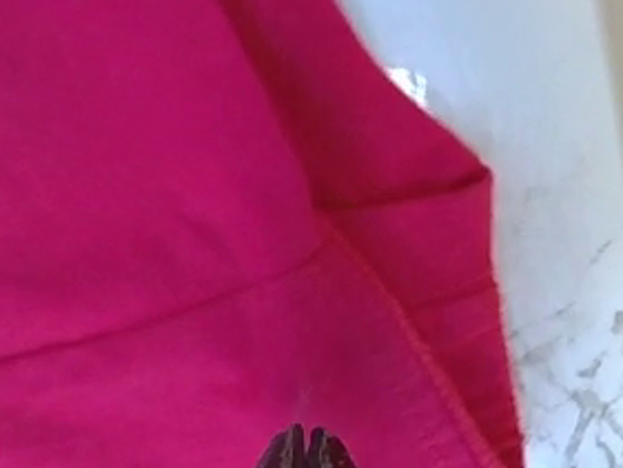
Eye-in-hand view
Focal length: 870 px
point (120,127) z distance from camera - 16.0 centimeters.
closer: point (617,407) or point (87,41) - Point (87,41).
camera depth of point (391,304) - 17.0 centimeters.
measured depth of point (315,389) - 17.6 centimeters.
spatial distance point (420,300) to point (120,127) - 6.6 centimeters.
est. distance point (315,389) to point (617,407) - 6.5 centimeters.
sensor-to-point (420,300) distance - 17.2 centimeters.
point (402,382) range from camera - 17.6 centimeters.
